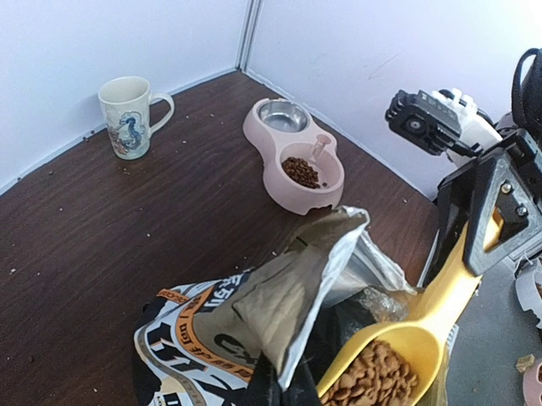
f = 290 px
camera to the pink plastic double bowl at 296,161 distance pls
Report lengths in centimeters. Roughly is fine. Around 57 centimeters.
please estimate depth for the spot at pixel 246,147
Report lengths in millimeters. Approximately 586 millimeters.
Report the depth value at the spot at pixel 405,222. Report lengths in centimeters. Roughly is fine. 58 centimeters from the camera.
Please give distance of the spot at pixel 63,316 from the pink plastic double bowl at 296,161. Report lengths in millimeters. 502 millimeters or so.
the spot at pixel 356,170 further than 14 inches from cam Yes
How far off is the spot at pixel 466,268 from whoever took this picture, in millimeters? Around 139 millimeters.
